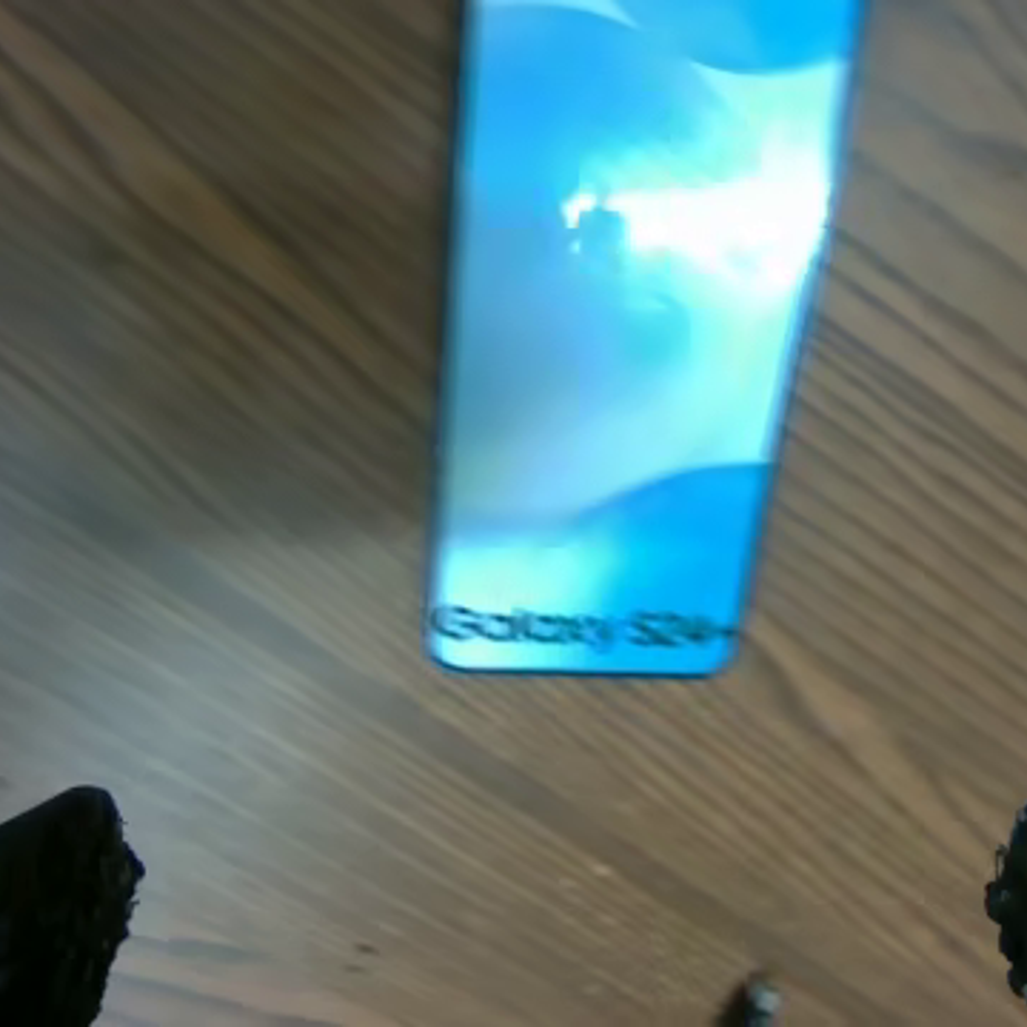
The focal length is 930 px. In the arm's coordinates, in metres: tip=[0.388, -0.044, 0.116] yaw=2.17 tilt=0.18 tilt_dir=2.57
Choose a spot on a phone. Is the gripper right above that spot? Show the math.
Phone: at (651, 109)
Where the gripper would land: (490, 472)
Gap right in the image ~ 0.032 m
Gap up in the image ~ 0.073 m
Image right, in the arm's axes = (cos(yaw), sin(yaw)) = (cos(2.17), sin(2.17)) = (-0.564, 0.826)
Image up, in the arm's axes = (-sin(yaw), cos(yaw)) = (-0.826, -0.564)
Move = gap right * image right + gap up * image up = 0.032 * (-0.564, 0.826) + 0.073 * (-0.826, -0.564) = (-0.078, -0.015) m
Goal = tip + move = (0.388, -0.044) + (-0.078, -0.015) = (0.310, -0.059) m
Distance to move = sqrt((-0.078)**2 + (-0.015)**2) = 0.079 m
Lined up (within 0.02 m)? 0.079 >= 0.02, so no
